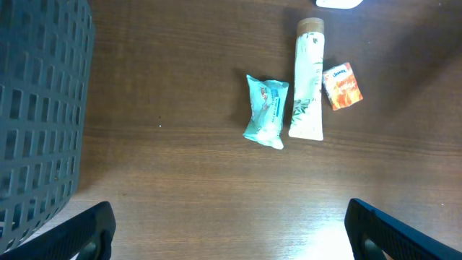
Sideways distance, fingertips to the teal packet seen at (268, 91)? Use a full sentence. The left-right offset of the teal packet seen at (268, 91) with respect to the end effector is 6.2cm to the right.
What's the left-right separation from the fingertips to the tube seen at (307, 115)? Use a full sentence. The sideways correction needed to align the end effector with the tube seen at (307, 115) is 12.8cm to the right.
